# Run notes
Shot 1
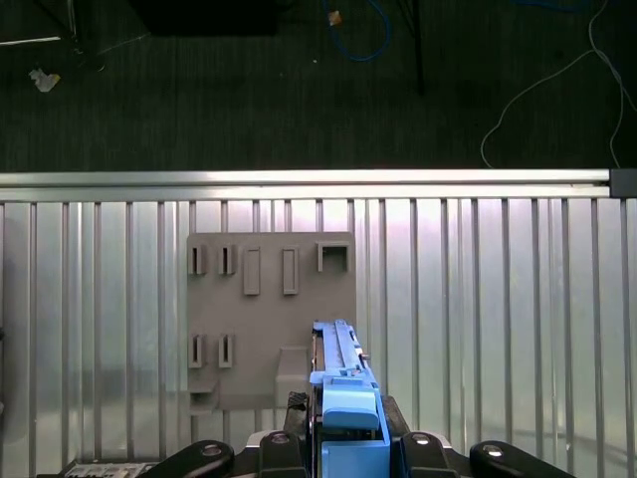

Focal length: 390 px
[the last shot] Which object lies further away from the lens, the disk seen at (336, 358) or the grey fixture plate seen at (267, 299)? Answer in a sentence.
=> My answer is the grey fixture plate.
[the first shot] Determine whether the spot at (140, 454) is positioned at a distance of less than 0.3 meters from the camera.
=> no
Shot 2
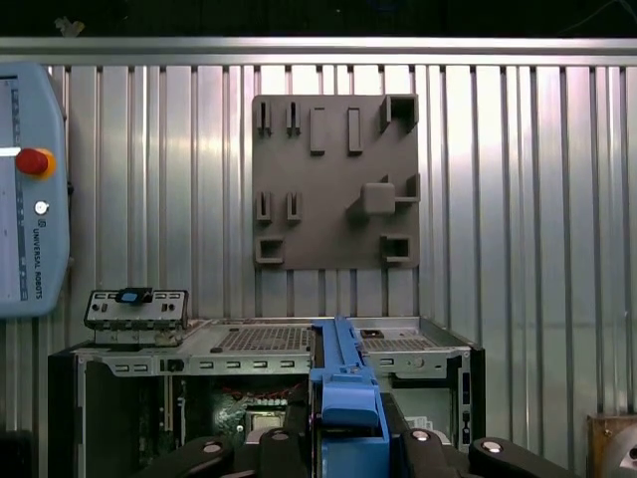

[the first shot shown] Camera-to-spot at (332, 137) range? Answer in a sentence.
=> That's 1.324 meters.
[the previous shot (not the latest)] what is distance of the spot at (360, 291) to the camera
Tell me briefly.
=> Approximately 0.499 meters.
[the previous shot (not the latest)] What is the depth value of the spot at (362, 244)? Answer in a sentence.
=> The camera is 0.500 meters from the spot at (362, 244).
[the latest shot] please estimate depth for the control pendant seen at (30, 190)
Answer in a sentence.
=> It's about 0.443 meters away.
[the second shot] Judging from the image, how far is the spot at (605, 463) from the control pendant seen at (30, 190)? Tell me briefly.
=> About 0.759 meters.
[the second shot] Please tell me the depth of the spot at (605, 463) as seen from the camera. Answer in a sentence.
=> I'd estimate 0.481 meters.
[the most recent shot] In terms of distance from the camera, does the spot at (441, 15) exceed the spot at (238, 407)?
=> yes
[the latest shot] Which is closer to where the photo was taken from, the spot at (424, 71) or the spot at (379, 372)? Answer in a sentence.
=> The spot at (379, 372) is in front.
